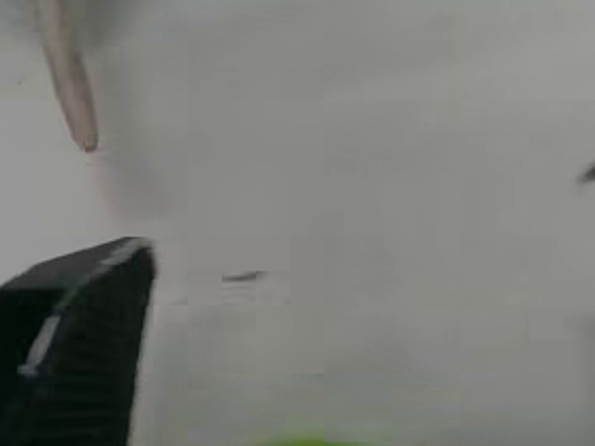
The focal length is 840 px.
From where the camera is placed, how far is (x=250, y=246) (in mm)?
131

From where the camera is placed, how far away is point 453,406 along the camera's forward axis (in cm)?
12.0

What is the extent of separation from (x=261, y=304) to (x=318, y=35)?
5.1 cm

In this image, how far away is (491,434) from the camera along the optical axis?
0.385 feet

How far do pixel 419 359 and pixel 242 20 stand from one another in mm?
68

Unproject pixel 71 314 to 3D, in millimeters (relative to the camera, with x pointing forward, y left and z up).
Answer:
(76, 20, -8)

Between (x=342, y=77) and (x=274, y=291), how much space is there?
4.0 cm

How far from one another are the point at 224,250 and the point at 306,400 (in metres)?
0.03

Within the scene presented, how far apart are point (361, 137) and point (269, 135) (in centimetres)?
1.5

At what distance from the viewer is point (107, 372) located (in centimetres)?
8.9

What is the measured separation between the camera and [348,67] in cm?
14.5

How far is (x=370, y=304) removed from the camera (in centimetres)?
12.7

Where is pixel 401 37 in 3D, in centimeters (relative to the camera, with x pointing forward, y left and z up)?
(14.7, -1.8, 3.3)

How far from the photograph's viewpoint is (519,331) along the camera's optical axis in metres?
0.12

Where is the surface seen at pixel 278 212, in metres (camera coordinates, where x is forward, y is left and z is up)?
(0.133, 0.003, 0.002)

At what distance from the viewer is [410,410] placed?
12.0cm

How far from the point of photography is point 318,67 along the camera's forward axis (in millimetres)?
145
